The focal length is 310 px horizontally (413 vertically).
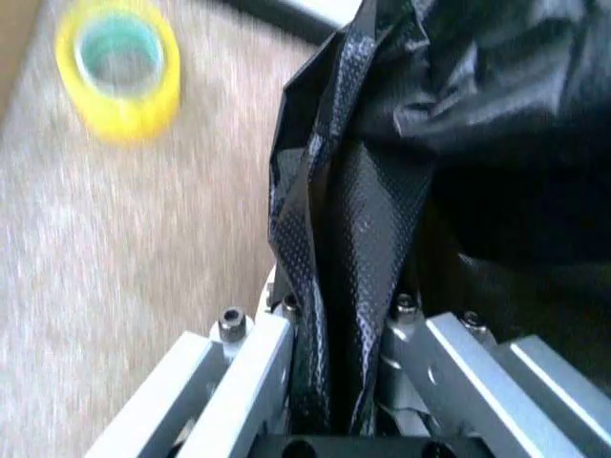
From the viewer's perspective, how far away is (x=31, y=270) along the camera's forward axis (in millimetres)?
301

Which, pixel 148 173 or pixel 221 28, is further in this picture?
pixel 221 28

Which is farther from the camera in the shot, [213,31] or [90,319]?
[213,31]

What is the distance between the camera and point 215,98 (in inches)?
16.27

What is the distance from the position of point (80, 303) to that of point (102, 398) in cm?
7.3

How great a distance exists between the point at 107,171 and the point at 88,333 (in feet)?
0.439

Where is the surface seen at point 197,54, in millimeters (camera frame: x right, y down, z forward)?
(-144, -183, 418)

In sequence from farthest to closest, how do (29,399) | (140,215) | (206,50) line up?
(206,50) > (140,215) > (29,399)

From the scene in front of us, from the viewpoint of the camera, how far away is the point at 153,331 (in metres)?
0.323

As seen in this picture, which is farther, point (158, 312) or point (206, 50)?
point (206, 50)

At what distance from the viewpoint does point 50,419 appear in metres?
0.279

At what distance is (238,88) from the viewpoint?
42.9 centimetres

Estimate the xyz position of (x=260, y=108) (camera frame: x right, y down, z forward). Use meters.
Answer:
(-0.060, -0.132, 0.434)

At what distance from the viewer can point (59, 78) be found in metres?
0.353

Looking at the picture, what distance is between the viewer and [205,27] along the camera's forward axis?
0.432m

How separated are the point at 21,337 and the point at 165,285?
0.126 m

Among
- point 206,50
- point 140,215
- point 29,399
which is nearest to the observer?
point 29,399

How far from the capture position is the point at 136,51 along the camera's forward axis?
360 millimetres

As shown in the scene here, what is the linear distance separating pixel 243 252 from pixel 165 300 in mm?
95

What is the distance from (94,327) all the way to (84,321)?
0.034 feet

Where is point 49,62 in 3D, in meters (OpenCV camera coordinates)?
(-0.291, -0.148, 0.353)

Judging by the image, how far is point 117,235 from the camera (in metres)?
0.335

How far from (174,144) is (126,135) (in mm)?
52
